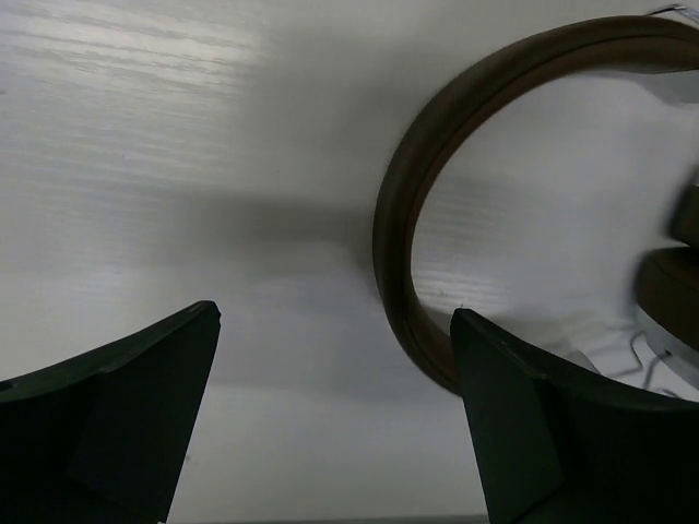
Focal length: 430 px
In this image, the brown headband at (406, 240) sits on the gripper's right.
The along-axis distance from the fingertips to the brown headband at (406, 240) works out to 2 cm.
